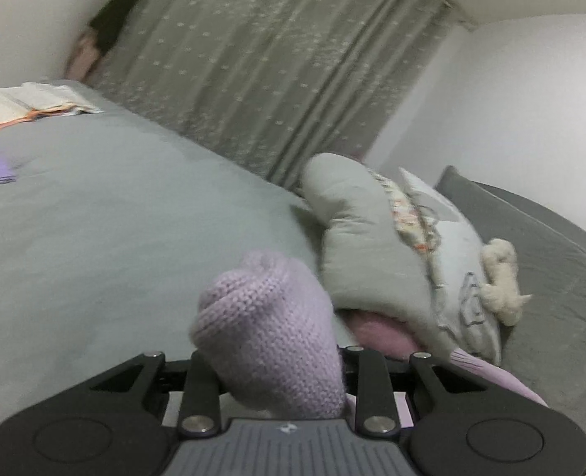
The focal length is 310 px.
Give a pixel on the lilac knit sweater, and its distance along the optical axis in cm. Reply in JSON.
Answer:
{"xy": [272, 337], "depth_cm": 8.6}

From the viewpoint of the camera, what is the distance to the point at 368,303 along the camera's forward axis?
654 millimetres

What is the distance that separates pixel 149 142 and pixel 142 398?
1.174 metres

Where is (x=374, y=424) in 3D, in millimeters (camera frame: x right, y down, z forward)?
(18, 41, 58)

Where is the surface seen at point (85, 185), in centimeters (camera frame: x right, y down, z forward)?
(-45.3, -12.3, 56.0)

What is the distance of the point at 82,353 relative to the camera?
27.6 centimetres

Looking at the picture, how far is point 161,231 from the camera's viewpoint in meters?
0.591

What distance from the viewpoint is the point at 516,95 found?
1.383m

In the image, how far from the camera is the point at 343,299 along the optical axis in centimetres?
69.3

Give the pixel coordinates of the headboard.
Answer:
[554,263]

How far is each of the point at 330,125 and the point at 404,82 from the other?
0.775 meters

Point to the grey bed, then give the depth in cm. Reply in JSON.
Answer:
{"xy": [97, 241], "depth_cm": 44.8}

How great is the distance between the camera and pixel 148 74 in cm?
195.2

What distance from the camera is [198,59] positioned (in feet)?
6.462

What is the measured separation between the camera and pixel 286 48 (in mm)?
2016

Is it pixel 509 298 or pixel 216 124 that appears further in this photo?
pixel 216 124

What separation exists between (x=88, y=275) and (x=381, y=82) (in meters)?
2.490

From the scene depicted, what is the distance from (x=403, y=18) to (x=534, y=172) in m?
1.703

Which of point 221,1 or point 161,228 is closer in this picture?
point 161,228

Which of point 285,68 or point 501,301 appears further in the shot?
point 285,68
